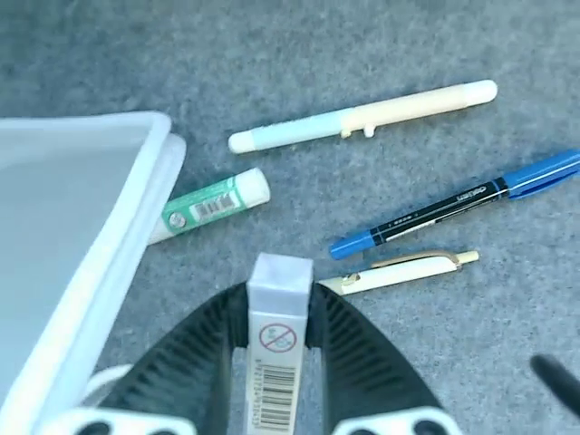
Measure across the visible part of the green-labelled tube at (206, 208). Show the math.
True span ≈ 1.9 cm
Edges: (199, 190), (211, 221)
Span in pixels = √((211 - 199)² + (221 - 190)²) = 33 px
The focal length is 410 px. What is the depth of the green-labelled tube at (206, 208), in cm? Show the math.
Depth = focal length × true span / span in pixels = 410 × 1.9 / 33 = 23.6 cm
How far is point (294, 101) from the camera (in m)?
0.227
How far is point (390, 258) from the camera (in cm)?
23.5
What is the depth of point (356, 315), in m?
0.114
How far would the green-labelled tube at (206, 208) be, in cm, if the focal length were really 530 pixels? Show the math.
Depth = focal length × true span / span in pixels = 530 × 1.9 / 33 = 30.5 cm
